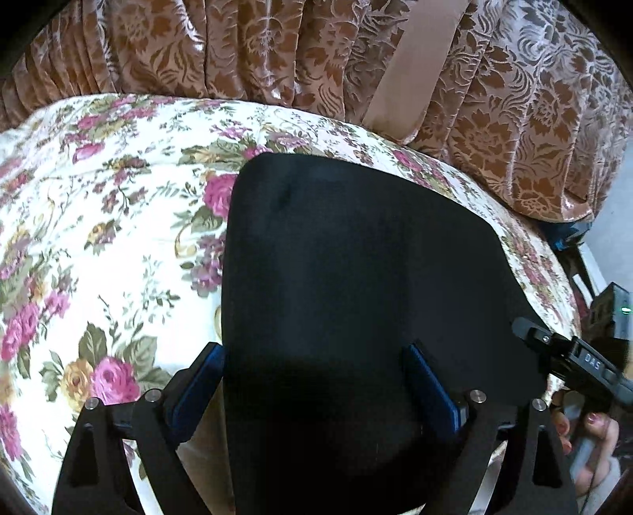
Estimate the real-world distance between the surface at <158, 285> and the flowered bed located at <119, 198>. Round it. 11 cm.
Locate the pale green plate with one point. Not in view.
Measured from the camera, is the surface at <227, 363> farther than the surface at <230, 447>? Yes.
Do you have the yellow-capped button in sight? No.
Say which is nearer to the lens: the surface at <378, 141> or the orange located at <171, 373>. Not found.
